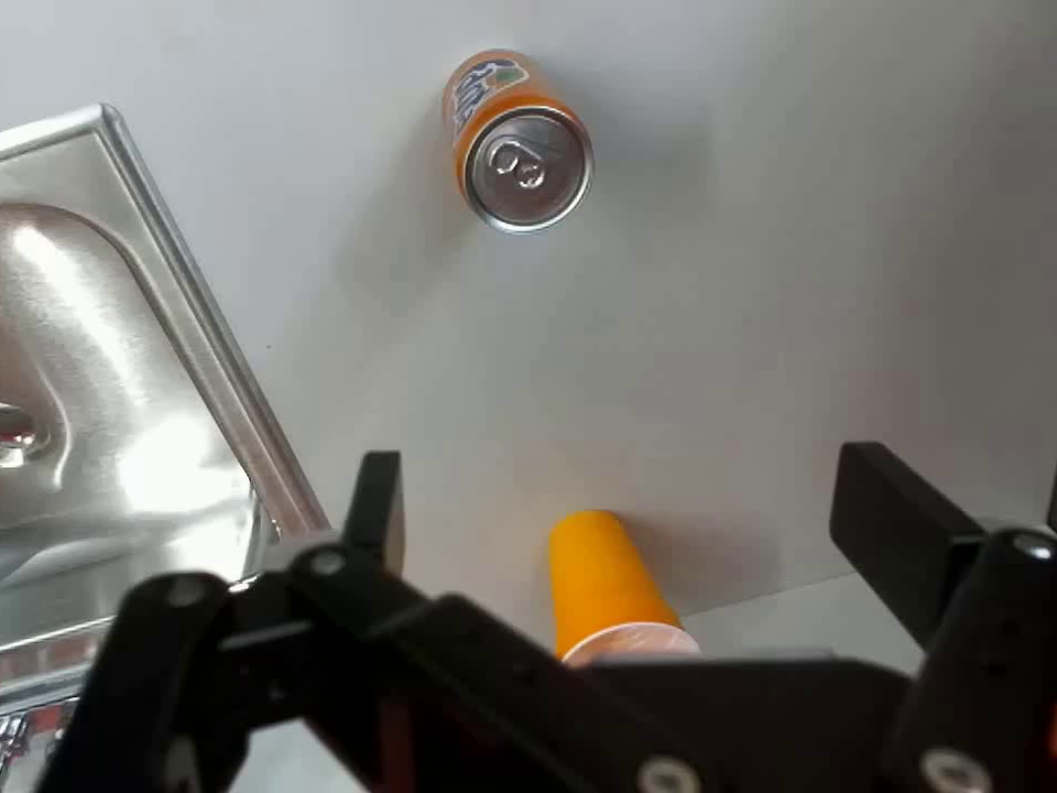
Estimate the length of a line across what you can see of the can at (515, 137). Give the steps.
Actual span: about 5.2 cm
Edges: (459, 185), (560, 100)
Span in the image = sqrt((560 - 459)^2 + (185 - 100)^2) = 132 px
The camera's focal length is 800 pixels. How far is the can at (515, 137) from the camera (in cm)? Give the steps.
Distance = focal length * actual span / span in the image = 800 * 5.2 / 132 = 31.5 cm
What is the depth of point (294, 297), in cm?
46.4
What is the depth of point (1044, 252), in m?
0.49
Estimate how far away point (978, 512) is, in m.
0.62
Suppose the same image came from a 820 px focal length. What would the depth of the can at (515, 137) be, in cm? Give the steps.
Distance = focal length * actual span / span in the image = 820 * 5.2 / 132 = 32.3 cm
